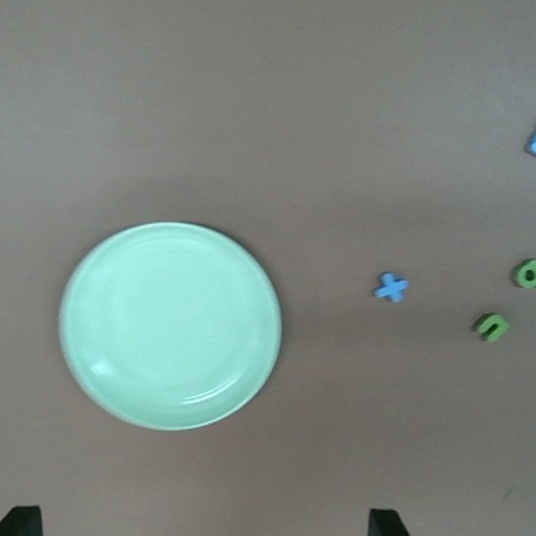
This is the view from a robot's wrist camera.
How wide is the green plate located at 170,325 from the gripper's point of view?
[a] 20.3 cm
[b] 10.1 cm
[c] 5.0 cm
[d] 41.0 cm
[a]
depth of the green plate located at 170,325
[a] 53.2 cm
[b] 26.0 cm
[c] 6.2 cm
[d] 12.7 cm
[a]
